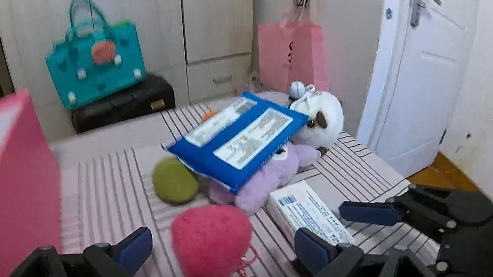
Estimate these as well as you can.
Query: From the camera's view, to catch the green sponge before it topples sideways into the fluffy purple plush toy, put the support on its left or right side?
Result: right
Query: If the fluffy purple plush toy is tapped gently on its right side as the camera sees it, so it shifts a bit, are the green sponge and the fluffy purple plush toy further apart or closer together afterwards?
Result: closer together
